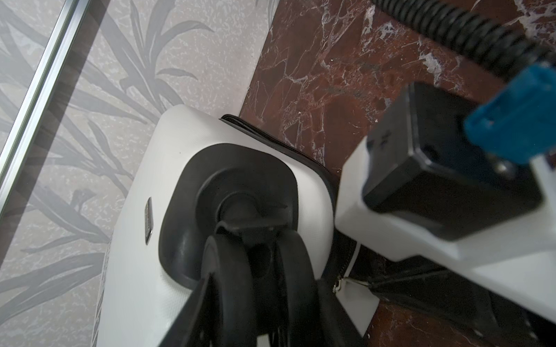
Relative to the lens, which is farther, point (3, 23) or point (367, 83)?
point (3, 23)

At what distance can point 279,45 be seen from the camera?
57.1 centimetres

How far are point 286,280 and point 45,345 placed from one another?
0.733m

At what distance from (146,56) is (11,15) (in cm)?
21.9

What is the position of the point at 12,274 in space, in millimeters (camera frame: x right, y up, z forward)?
(-528, -187, 447)

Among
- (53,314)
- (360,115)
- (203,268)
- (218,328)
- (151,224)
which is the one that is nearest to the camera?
(218,328)

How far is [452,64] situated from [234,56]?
52.3cm

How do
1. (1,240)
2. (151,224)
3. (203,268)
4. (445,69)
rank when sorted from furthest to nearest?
1. (1,240)
2. (445,69)
3. (151,224)
4. (203,268)

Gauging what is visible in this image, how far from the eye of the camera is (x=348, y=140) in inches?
13.62

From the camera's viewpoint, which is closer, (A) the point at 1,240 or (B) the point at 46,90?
(B) the point at 46,90

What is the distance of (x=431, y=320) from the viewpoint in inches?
9.01

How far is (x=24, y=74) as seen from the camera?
40.2 cm

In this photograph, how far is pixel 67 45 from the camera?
0.405 m

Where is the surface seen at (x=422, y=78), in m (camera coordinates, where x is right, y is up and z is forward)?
(0.175, 0.109, 0.290)

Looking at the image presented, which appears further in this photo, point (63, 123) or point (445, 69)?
point (63, 123)

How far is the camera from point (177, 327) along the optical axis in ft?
0.208

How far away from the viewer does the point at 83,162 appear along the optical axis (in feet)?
1.584

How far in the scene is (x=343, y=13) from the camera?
16.85 inches

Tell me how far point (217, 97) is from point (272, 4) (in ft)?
1.016

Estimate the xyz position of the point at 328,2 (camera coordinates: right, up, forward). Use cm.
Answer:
(10.3, 32.7, 46.8)

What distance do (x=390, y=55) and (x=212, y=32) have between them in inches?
18.17

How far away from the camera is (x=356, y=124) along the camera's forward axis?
343 millimetres

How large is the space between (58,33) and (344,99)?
527mm
